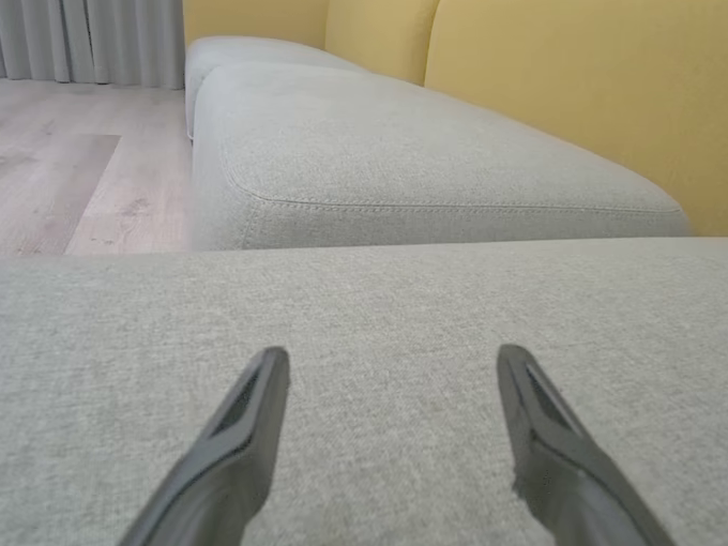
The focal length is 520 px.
1. Compare the depth of the yellow sofa backrest at (721,73) and pixel (54,206); which is closer to the camera?
In this photo, of the yellow sofa backrest at (721,73) and pixel (54,206), the one closer to the camera is the yellow sofa backrest at (721,73).
2. Roughly how far is pixel (708,526) from the yellow sofa backrest at (721,73) in the actual scene? A rough figure will do.
A straight line from pixel (708,526) to the yellow sofa backrest at (721,73) would be 71 cm long.
3. Please compare pixel (155,301) and pixel (708,526) and say which is nearer to the camera.
Between pixel (155,301) and pixel (708,526), the lens is nearest to pixel (708,526).
4. Depth to pixel (18,367), please. A rough figure will do.
The estimated depth of pixel (18,367) from the camera is 14 cm.
